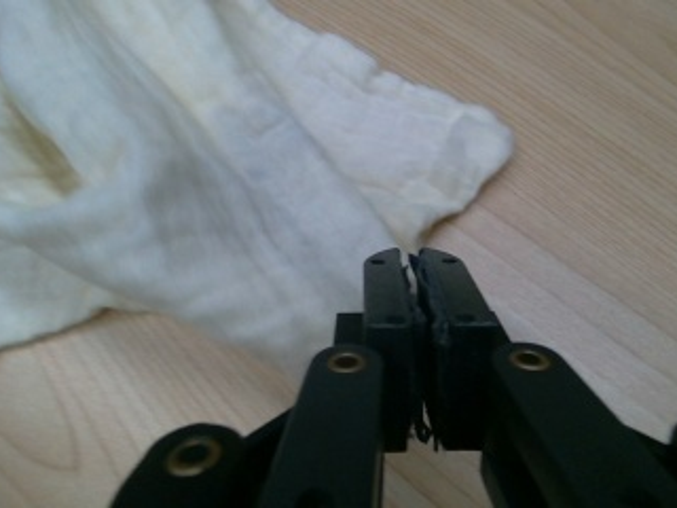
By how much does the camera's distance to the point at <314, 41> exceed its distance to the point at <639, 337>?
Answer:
Along the optical axis, the point at <314, 41> lies beyond the point at <639, 337> by 2.2 inches.
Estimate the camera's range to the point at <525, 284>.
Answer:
Measured from the camera, the point at <525, 284> is 5.1 inches away.
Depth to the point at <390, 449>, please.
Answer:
In this image, the depth of the point at <390, 449> is roughly 2.9 inches.
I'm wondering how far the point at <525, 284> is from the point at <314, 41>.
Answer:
The point at <314, 41> and the point at <525, 284> are 4.8 inches apart.
